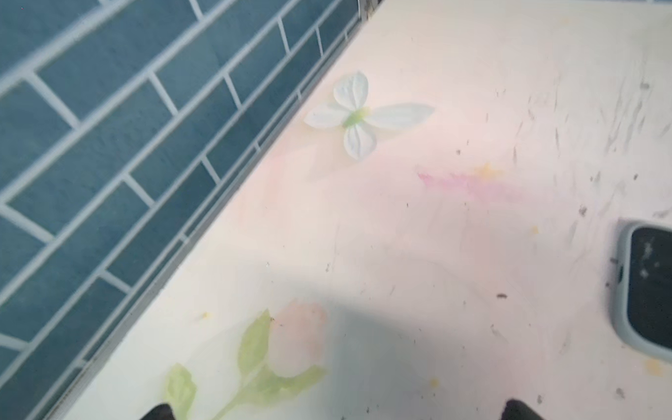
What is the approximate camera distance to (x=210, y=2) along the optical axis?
11.93 inches

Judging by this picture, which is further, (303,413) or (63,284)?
(63,284)

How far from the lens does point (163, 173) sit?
306 millimetres

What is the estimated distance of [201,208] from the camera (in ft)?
1.14

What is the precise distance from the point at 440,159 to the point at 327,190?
0.311 ft

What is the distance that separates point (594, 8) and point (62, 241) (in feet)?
1.70

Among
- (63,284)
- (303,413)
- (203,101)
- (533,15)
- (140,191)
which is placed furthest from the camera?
(533,15)

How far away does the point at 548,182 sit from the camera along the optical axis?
23.8cm

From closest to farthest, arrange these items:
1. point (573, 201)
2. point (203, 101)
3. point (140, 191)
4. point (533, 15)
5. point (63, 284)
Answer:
point (573, 201) → point (63, 284) → point (140, 191) → point (203, 101) → point (533, 15)

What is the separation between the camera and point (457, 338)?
191 mm

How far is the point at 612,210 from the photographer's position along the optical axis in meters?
0.22

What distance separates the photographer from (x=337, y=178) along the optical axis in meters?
0.28

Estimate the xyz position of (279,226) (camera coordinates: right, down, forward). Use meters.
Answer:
(-0.045, 0.014, 0.263)

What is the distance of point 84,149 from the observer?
0.806 feet

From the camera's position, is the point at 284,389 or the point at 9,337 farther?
the point at 9,337

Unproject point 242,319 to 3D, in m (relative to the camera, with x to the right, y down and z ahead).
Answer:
(-0.063, 0.070, 0.223)

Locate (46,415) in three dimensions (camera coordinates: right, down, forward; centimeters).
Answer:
(-23.5, 15.6, 26.1)

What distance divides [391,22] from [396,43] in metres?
0.04

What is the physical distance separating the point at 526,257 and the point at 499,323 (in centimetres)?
4.6

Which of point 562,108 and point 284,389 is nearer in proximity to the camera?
point 284,389

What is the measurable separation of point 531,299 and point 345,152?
0.18m

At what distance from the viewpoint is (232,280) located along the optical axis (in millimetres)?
241

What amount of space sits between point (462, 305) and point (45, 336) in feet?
1.01
